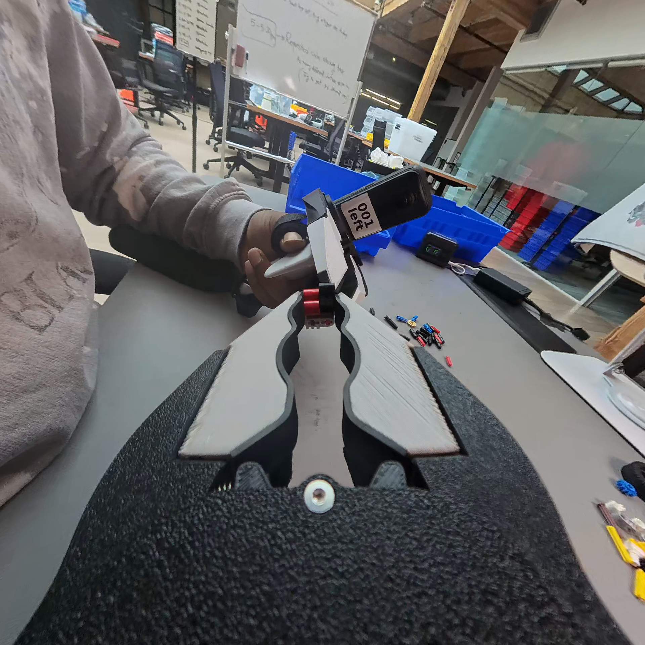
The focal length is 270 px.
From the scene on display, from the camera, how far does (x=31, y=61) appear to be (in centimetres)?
18.5

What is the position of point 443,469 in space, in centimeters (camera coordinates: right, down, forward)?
(2.7, 3.3, 6.0)

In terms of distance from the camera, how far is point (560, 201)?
379.5cm

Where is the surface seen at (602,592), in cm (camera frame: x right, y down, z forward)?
(18.6, 18.0, 18.0)

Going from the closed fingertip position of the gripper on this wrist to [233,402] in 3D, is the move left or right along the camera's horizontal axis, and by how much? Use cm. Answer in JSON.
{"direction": "left", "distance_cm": 2.5}

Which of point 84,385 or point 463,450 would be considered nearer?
point 463,450

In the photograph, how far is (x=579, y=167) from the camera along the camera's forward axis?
356.4 cm

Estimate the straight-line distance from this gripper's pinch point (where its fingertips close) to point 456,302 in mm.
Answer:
422

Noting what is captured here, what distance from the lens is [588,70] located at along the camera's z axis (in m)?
3.622

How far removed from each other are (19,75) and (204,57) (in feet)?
7.596

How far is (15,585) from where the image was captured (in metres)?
0.116

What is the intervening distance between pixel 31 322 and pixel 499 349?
49.8 centimetres

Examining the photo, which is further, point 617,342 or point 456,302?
point 617,342

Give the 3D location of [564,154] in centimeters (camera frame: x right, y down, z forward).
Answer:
(335.6, -232.4, 374.7)

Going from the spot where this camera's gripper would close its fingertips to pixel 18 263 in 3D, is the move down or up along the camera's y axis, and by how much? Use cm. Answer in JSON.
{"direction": "up", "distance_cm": 2.0}

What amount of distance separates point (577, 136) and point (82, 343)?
5.561m

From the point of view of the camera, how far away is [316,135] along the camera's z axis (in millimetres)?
2755

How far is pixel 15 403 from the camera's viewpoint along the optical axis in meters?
0.136

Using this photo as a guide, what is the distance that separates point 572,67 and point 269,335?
6.218 meters

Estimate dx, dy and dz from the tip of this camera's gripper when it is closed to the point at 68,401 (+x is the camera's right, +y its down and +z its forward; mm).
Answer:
(-148, 60, 5)

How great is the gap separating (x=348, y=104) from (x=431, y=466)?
2702 millimetres

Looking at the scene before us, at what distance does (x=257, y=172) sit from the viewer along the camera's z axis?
3.174 m

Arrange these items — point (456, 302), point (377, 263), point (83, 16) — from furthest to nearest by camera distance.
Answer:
point (83, 16), point (377, 263), point (456, 302)

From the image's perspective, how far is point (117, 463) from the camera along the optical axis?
0.206 ft

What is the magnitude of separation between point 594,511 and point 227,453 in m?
0.327

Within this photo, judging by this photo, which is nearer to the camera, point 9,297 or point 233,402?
point 233,402

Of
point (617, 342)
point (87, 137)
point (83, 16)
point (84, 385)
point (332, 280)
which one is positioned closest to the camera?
point (332, 280)
